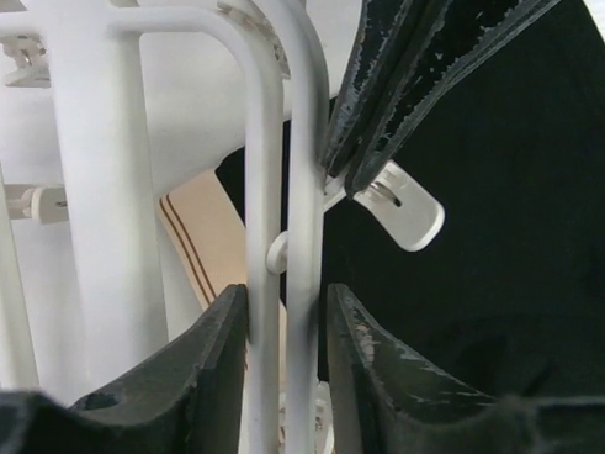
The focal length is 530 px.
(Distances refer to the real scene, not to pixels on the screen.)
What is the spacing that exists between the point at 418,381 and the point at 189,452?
0.115 feet

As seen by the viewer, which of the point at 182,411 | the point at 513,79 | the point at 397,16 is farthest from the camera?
the point at 513,79

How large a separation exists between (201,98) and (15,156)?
102 mm

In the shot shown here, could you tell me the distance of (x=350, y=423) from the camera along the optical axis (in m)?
0.090

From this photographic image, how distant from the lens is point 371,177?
0.117m

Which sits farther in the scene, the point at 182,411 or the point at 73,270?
the point at 73,270

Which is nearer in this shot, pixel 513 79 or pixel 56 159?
pixel 513 79

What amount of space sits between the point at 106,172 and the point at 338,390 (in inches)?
3.41

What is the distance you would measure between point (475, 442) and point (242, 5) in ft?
0.361

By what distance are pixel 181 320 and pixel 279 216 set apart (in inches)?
5.48

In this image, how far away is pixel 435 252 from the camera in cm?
23.7

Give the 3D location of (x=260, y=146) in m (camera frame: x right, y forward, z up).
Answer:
(-0.010, 0.129, 0.019)

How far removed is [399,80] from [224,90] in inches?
6.68

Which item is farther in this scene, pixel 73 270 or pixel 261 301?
pixel 73 270

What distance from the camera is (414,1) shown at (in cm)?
8.4

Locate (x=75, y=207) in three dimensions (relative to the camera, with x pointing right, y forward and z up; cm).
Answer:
(-6.5, 15.1, 0.5)

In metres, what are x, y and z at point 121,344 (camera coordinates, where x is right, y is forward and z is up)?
(-0.054, 0.156, -0.035)

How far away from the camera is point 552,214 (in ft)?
0.756

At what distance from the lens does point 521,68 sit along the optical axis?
230 millimetres

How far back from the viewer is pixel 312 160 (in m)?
0.125

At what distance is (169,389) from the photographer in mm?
77

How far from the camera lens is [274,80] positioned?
0.415 feet

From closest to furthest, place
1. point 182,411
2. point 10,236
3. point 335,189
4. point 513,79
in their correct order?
point 182,411 → point 335,189 → point 10,236 → point 513,79
